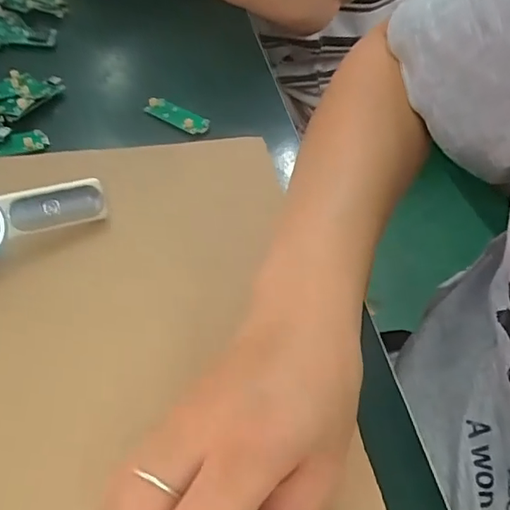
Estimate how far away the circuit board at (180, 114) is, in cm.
38.1
